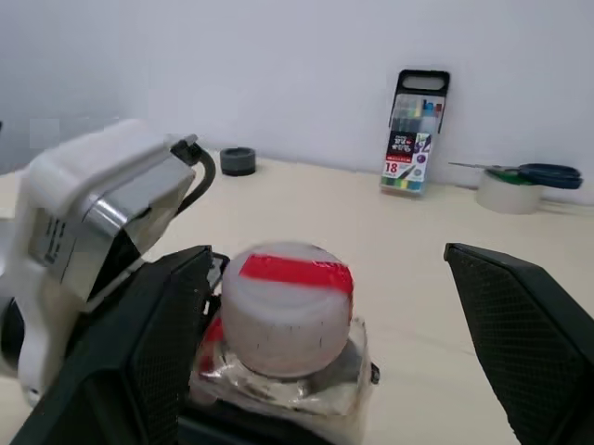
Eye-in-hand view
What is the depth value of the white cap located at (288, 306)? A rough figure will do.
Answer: Roughly 4 inches.
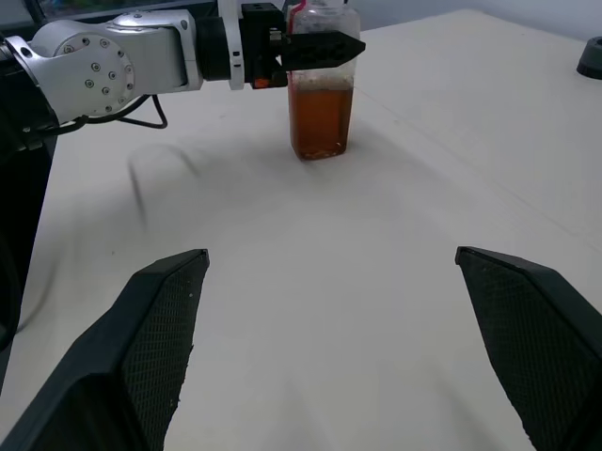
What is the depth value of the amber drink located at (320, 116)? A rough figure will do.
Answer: Roughly 14 inches.
